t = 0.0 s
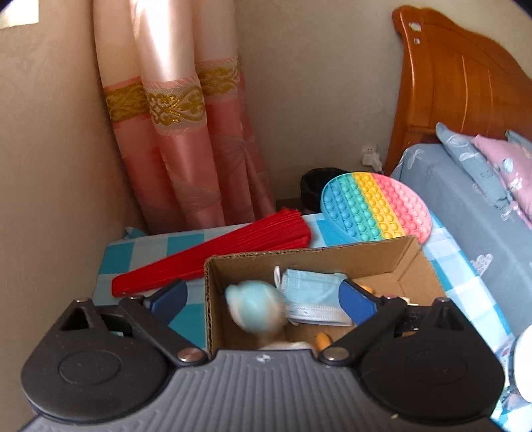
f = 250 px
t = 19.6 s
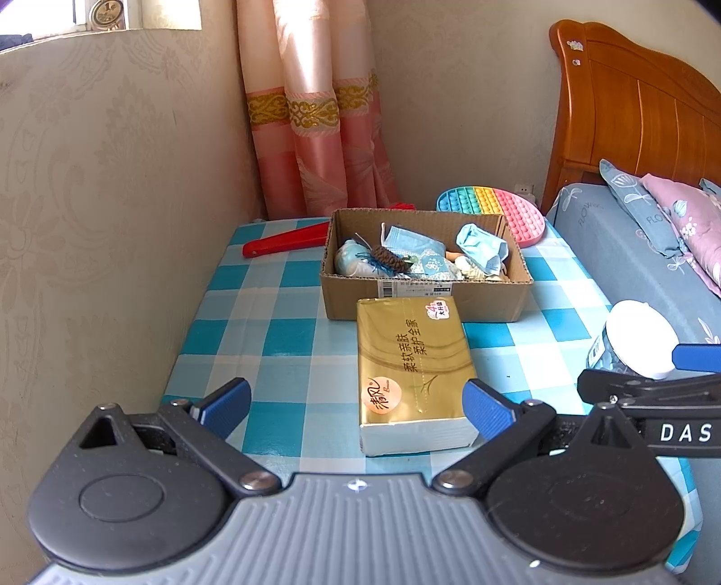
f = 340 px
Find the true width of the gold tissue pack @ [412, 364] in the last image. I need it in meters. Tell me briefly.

About 0.093 m, judging by the image.

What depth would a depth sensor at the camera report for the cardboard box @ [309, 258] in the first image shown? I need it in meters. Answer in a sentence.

It's 0.243 m away.

